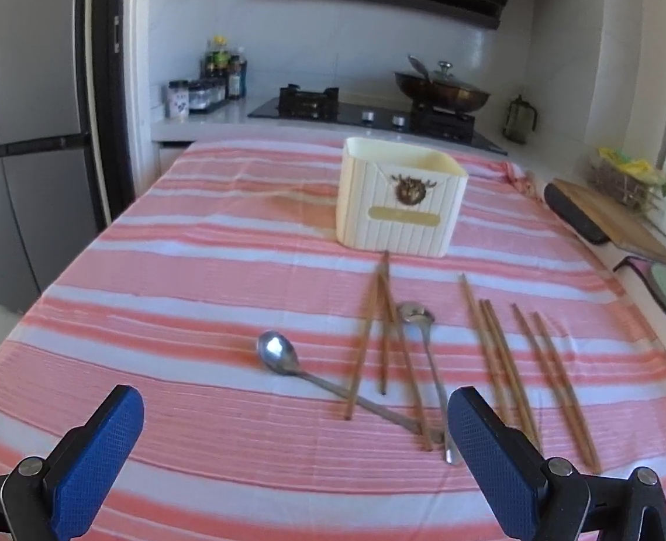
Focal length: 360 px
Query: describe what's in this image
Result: A gripper is over a kitchen table with a pink and white striped cloth, where chopsticks and two metal spoons lie in front of a cream container, with a stove and pan behind.
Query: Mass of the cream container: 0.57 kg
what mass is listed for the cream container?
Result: 0.57 kg
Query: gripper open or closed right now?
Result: The gripper is open.
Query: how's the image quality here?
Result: Well lit but slightly soft
Query: Find the real distance, not the image one, between the cream holder at pixel (x=397, y=200) and the striped cloth at pixel (x=193, y=262). Round it.
Result: 26 cm
